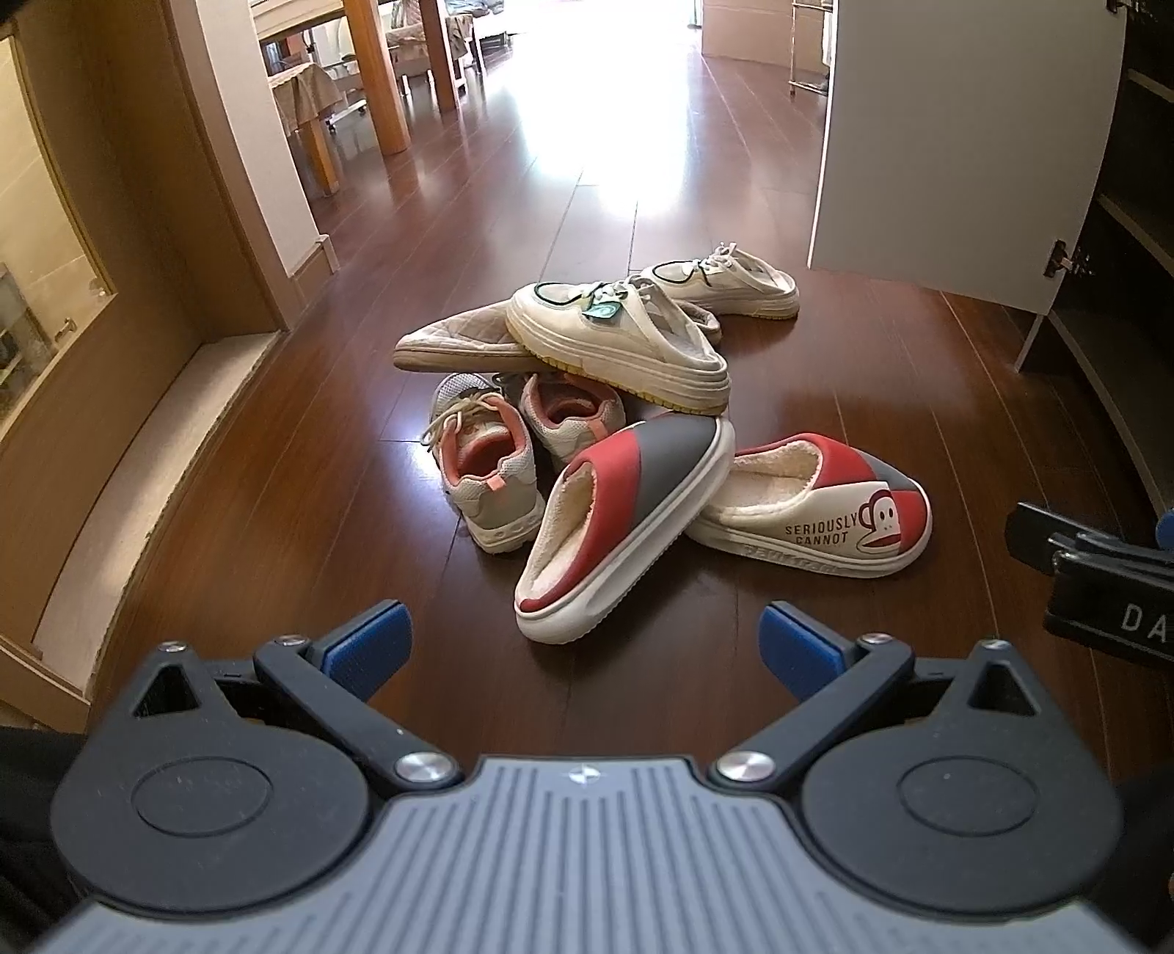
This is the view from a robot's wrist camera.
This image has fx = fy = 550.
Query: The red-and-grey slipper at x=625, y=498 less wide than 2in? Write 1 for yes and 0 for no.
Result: 0
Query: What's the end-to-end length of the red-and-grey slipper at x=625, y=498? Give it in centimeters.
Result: 23.0cm
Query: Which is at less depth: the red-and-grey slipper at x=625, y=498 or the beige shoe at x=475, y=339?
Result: The red-and-grey slipper
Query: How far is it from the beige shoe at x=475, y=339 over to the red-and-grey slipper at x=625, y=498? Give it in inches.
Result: 10.4in
